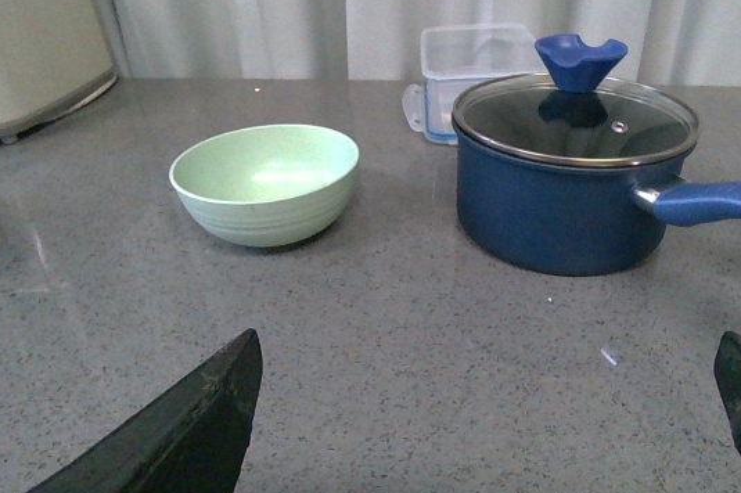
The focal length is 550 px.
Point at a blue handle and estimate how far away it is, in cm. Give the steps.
Pixel: (578, 65)
Opposite edges: (545, 63), (617, 63)
Apparent size = 617 - 545 = 72 px
Physical size ≈ 4.6 cm
Distance from the camera = focal length * physical size / apparent size = 550 * 4.6 / 72 = 35.1 cm
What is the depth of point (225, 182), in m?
0.430
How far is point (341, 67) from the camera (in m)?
0.760
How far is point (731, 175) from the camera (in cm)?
51.1
